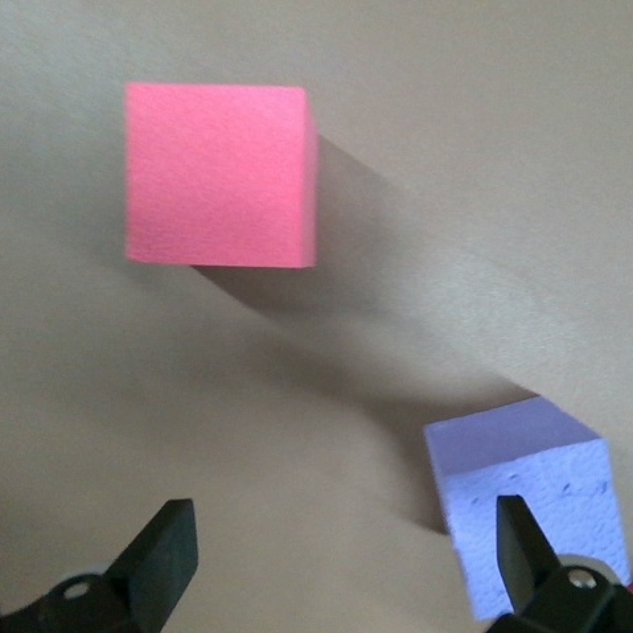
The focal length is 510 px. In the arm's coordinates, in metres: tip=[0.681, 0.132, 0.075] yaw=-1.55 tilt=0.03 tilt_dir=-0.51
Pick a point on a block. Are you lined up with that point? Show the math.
Block: at (221, 157)
Going straight down, the gripper lands at: (353, 431)
Offset right in the image ≈ -0.041 m
Offset up in the image ≈ 0.114 m
Image right, in the arm's axes = (cos(yaw), sin(yaw)) = (cos(-1.55), sin(-1.55)) = (0.021, -1.000)
Image up, in the arm's axes = (-sin(yaw), cos(yaw)) = (1.000, 0.021)
Move = offset right × image right + offset up × image up = -0.041 × (0.021, -1.000) + 0.114 × (1.000, 0.021) = (0.113, 0.043) m
Target = tip + move = (0.681, 0.132) + (0.113, 0.043) = (0.794, 0.175) m
Distance to move = √(0.113² + 0.043²) = 0.121 m
Lined up (within 0.02 m)? 0.121 ≥ 0.02, so no
